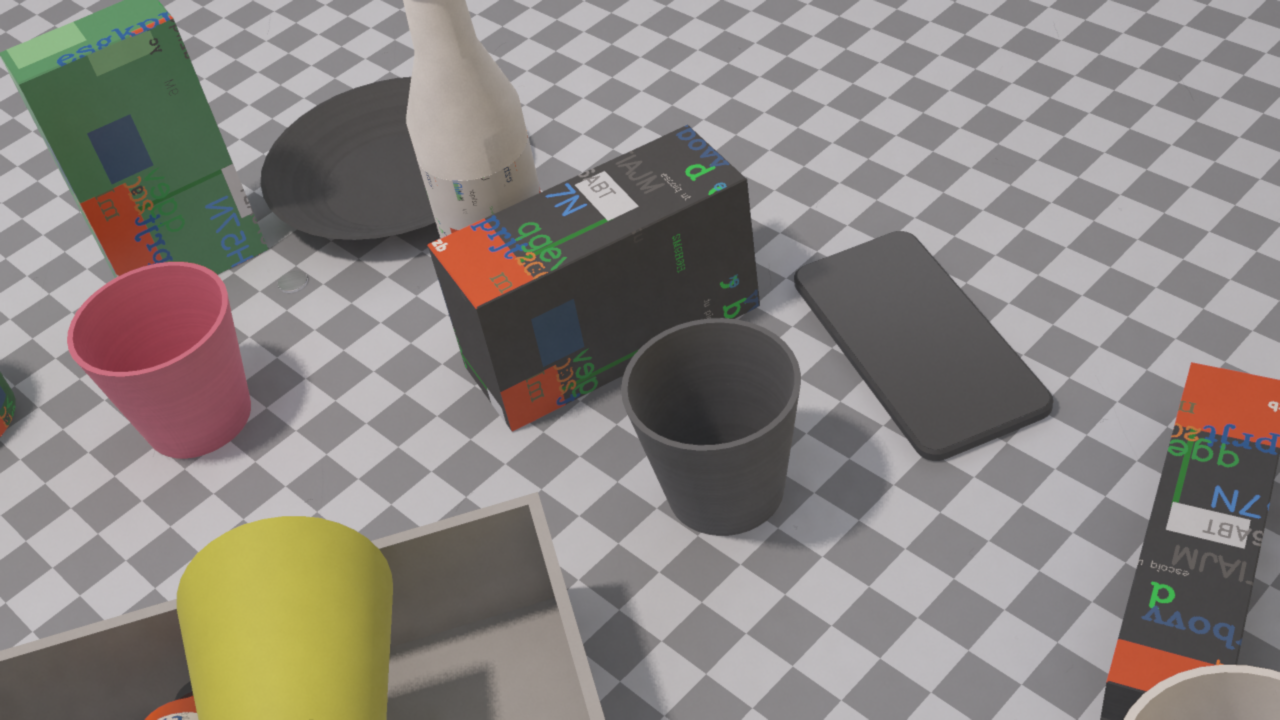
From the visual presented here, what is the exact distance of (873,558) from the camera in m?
0.721

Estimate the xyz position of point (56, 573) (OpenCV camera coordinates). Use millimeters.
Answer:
(-303, 111, 781)

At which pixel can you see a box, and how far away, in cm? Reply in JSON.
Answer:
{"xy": [136, 139], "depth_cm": 85.0}

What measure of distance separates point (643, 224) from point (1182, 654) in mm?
328

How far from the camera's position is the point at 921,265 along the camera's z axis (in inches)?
33.27

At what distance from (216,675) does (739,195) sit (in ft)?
1.200

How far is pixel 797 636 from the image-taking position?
2.284ft

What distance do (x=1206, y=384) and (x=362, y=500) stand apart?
426 mm

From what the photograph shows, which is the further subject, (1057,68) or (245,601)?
(1057,68)

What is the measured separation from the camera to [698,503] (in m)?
0.719

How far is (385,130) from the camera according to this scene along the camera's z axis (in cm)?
100.6

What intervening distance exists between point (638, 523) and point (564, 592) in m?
0.121

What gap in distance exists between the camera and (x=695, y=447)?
2.226 feet

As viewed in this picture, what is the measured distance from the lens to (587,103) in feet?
3.306

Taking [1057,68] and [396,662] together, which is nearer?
[396,662]

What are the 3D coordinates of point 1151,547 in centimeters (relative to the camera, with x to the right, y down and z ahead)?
(22.4, 8.2, 66.0)

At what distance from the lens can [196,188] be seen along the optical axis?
890 mm

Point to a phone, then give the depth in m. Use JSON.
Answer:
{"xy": [922, 346], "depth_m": 0.802}

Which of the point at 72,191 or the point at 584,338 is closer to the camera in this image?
the point at 584,338
